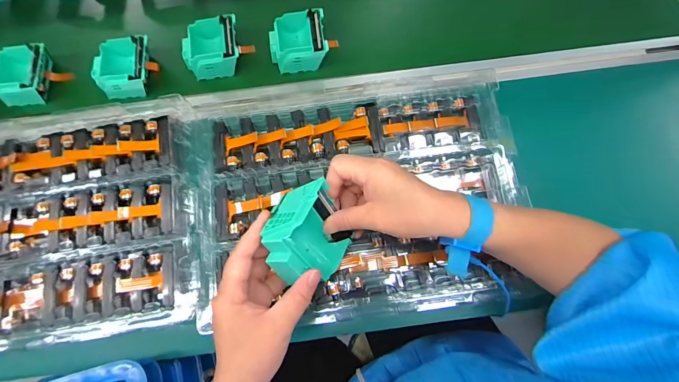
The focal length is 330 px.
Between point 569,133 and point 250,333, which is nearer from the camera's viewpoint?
point 250,333

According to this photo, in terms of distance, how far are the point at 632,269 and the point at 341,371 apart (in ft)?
1.535

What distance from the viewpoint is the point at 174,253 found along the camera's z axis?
1.250ft

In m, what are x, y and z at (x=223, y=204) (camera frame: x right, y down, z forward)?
(-0.136, 0.016, 0.386)

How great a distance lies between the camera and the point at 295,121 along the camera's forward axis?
41.2 cm

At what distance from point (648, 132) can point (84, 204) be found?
79.7cm

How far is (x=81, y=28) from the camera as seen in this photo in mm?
539

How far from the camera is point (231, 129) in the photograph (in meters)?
0.410

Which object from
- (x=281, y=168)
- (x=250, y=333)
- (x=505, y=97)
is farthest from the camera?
(x=505, y=97)

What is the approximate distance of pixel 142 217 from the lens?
1.270 feet

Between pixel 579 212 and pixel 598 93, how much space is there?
0.790ft

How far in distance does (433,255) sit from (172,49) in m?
0.483

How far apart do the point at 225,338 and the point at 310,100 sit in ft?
0.982

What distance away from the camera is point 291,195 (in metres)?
0.296

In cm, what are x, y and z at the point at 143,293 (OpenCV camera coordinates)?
(-22.4, 11.8, 37.6)

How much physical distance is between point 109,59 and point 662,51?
31.28 inches

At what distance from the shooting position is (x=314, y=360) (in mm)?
557

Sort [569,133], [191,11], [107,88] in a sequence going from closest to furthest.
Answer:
[107,88]
[191,11]
[569,133]

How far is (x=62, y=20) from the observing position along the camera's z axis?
54.4 centimetres

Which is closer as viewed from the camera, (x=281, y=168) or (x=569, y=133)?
(x=281, y=168)

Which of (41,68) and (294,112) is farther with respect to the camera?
(41,68)

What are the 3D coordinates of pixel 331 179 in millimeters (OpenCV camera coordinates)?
(-7, -10, 303)

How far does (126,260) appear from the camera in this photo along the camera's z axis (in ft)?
1.231
